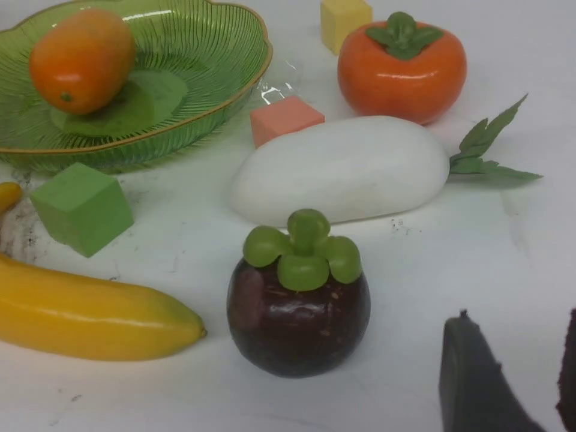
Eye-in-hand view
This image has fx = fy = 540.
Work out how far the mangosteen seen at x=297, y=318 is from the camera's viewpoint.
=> 0.217 meters
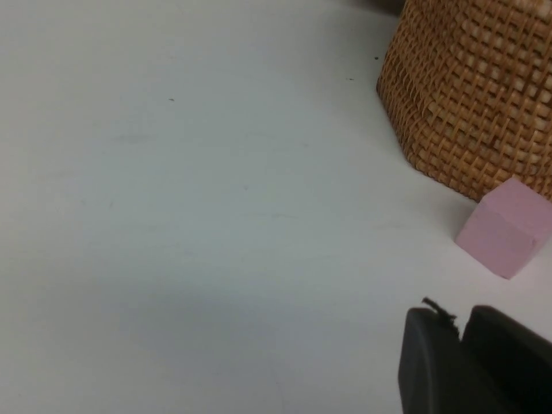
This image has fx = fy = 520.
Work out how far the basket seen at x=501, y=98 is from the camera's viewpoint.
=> 0.292 meters
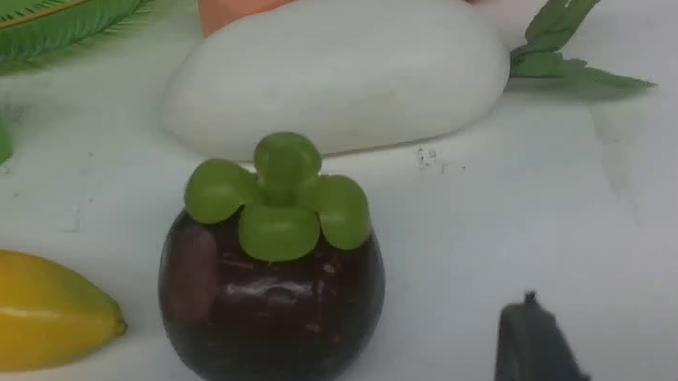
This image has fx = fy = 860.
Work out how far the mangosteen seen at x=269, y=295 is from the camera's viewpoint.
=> 0.218 meters
